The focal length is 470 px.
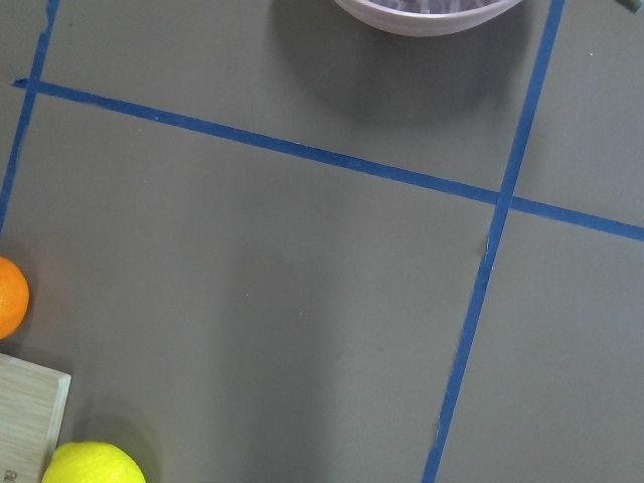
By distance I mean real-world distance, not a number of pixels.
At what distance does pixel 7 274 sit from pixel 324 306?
0.832 feet

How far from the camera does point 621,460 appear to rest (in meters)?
0.358

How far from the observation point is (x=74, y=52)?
1.284 feet

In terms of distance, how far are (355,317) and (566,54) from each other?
262 mm

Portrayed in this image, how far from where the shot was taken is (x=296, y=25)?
1.231ft

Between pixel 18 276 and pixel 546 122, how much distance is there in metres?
0.438

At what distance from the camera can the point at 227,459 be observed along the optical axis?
38.4 centimetres

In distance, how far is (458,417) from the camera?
0.368m

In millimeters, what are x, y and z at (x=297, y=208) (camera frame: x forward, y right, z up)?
(377, -21, 25)

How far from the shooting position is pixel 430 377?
37.0 centimetres

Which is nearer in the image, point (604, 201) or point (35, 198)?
point (604, 201)

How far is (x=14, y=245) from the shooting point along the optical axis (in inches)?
15.65

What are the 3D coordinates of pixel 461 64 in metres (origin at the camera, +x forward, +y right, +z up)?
(0.365, 0.108, 0.137)

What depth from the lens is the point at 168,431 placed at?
0.388 m

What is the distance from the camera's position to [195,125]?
383 millimetres

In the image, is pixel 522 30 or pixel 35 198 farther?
pixel 35 198

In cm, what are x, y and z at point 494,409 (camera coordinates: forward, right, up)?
(36.6, 13.5, -13.3)

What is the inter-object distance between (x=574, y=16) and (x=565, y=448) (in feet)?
1.100

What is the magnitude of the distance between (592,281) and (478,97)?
6.60 inches

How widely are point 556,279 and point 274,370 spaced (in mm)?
235

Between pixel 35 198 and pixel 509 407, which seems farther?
pixel 35 198
